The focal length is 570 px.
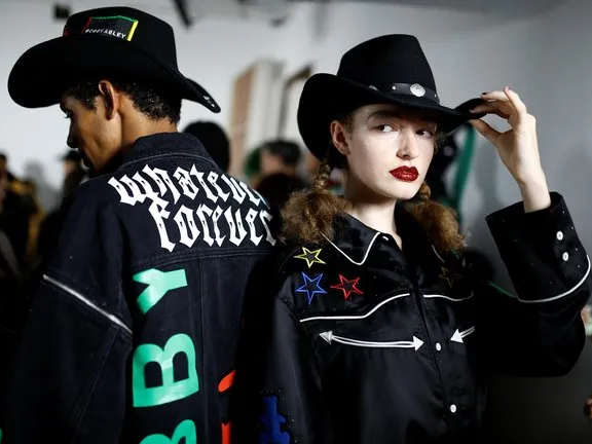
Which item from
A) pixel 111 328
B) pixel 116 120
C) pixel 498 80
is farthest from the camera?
pixel 498 80

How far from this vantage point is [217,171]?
1.33 metres

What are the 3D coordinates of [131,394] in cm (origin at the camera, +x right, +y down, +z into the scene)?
(-31, 32, 107)

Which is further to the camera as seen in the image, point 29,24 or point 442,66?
point 29,24

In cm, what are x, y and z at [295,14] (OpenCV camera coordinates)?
(-1, -207, 571)

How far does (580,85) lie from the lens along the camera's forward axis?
6.65 feet

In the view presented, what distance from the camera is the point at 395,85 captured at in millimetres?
1236

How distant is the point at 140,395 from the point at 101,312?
179 mm

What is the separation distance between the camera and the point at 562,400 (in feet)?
6.74

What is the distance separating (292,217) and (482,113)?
1.62 feet

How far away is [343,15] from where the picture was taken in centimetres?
428

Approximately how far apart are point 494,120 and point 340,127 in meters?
1.16

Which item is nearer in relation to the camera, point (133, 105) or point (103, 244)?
point (103, 244)

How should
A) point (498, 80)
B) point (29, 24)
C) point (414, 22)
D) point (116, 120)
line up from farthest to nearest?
point (29, 24)
point (414, 22)
point (498, 80)
point (116, 120)

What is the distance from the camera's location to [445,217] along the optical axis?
1435 mm

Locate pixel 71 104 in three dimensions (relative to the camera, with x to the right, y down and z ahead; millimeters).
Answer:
(-497, -260, 1261)

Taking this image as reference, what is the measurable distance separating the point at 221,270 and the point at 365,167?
0.39 m

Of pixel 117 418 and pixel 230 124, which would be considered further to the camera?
pixel 230 124

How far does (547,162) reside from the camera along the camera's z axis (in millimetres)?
2174

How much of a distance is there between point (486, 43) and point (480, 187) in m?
0.65

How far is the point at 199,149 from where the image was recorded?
131 centimetres

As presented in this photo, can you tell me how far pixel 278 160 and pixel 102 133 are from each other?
7.60ft

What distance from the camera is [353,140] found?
129 centimetres
